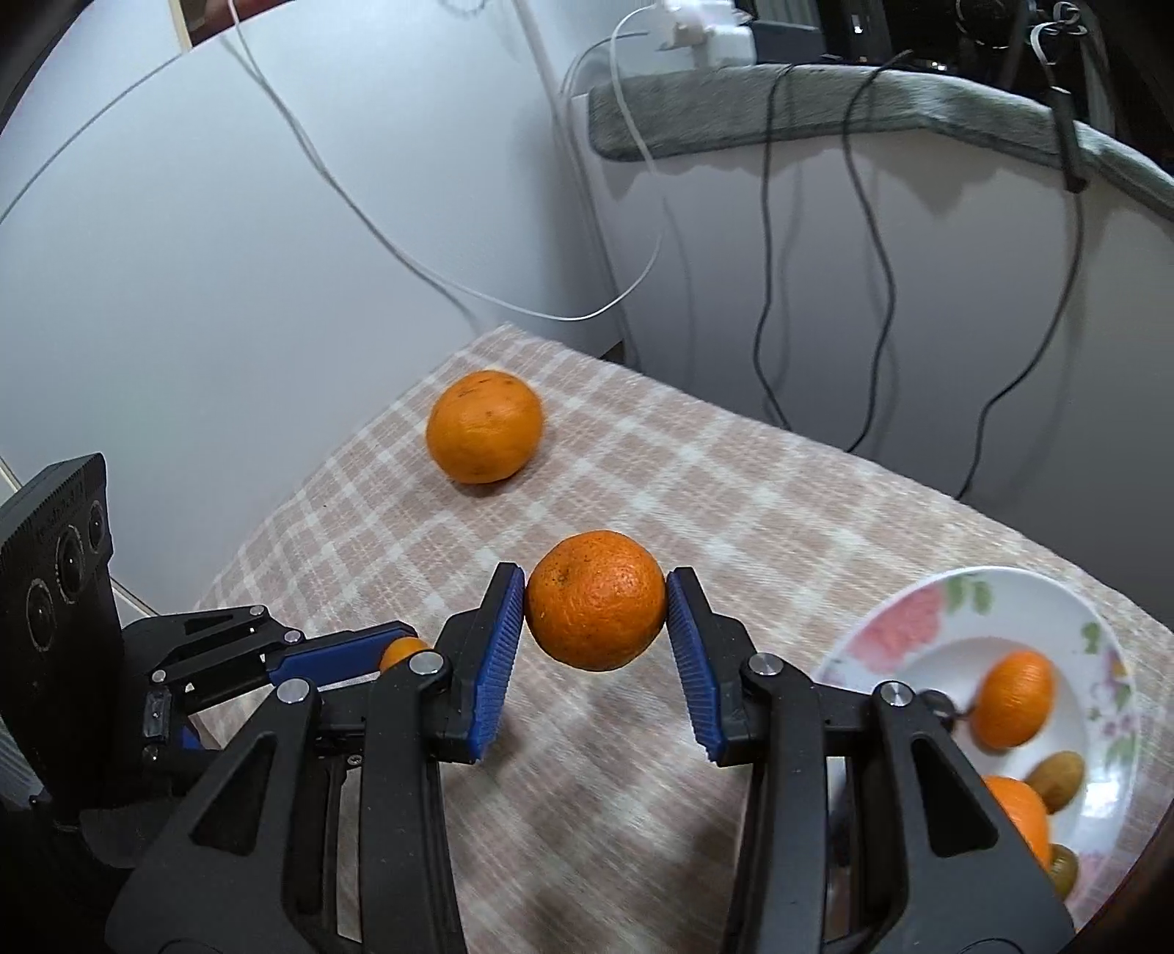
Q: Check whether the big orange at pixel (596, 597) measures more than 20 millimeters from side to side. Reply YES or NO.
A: YES
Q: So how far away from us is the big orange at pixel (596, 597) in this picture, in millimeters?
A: Maybe 105 millimeters.
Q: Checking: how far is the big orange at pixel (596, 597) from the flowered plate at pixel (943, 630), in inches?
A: Somewhere around 5.4 inches.
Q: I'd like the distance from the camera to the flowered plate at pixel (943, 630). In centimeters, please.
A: 12.3 centimeters from the camera.
